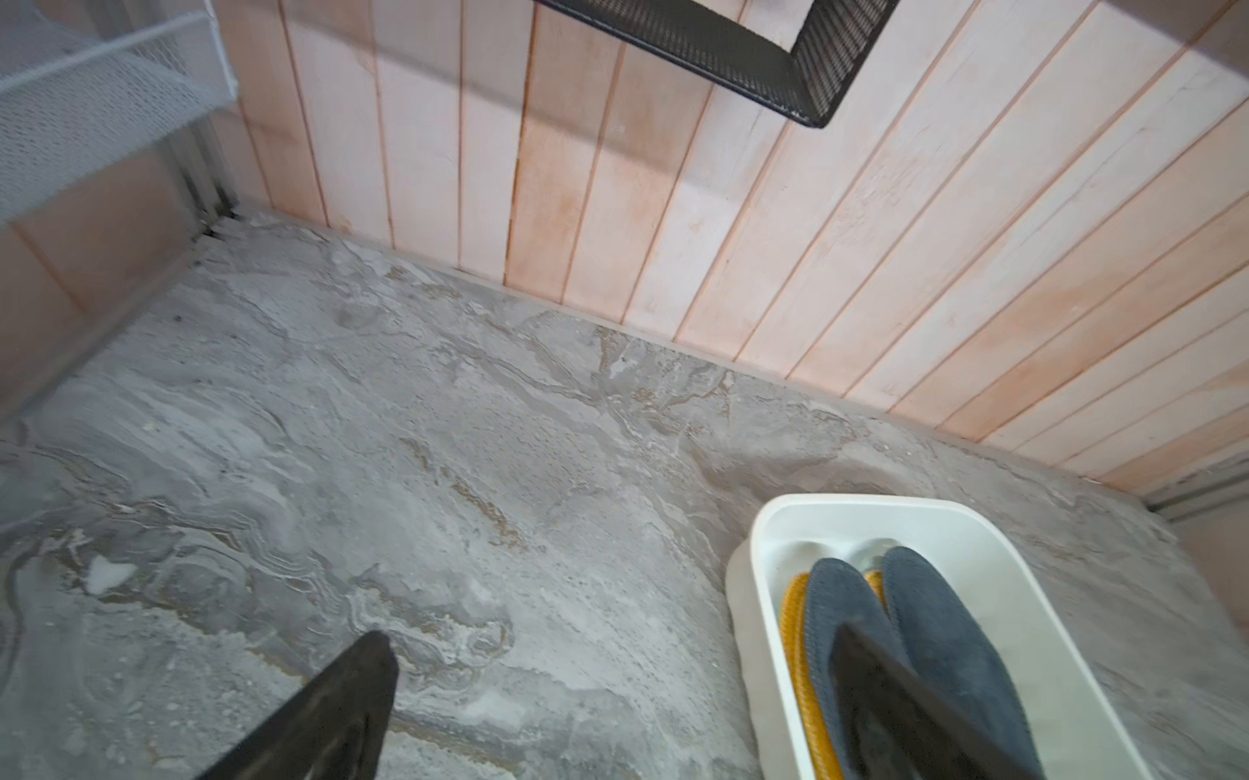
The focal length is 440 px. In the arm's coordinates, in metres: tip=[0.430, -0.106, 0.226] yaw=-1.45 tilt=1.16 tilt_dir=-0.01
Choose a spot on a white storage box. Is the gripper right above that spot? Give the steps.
White storage box: pixel (804, 529)
Where the gripper would land: (510, 725)
Error right in the image ≈ 0.206 m
Error up in the image ≈ 0.118 m
Image right, in the arm's axes = (cos(yaw), sin(yaw)) = (cos(-1.45), sin(-1.45)) = (0.121, -0.993)
Image up, in the arm's axes = (-sin(yaw), cos(yaw)) = (0.993, 0.121)
Move = error right × image right + error up × image up = 0.206 × (0.121, -0.993) + 0.118 × (0.993, 0.121) = (0.142, -0.190) m
Goal = tip + move = (0.430, -0.106) + (0.142, -0.190) = (0.572, -0.296) m
Length of the move = √(0.142² + (-0.190)²) = 0.237 m
Lined up (within 0.02 m)? 0.237 ≥ 0.02, so no
